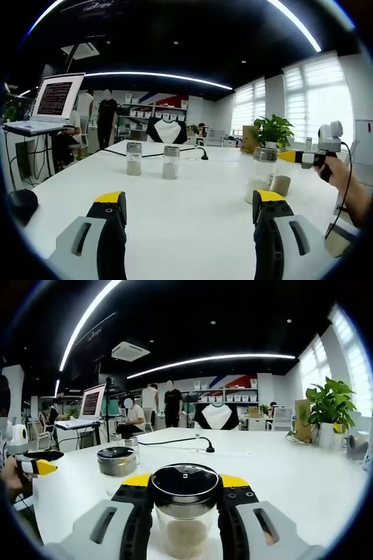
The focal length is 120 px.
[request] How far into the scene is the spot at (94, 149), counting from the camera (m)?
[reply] ~2.458 m.
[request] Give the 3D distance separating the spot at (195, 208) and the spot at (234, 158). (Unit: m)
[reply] ~0.566 m.
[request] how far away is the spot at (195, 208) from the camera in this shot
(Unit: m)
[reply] ~0.196 m.
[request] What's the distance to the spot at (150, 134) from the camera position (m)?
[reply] ~1.217 m.
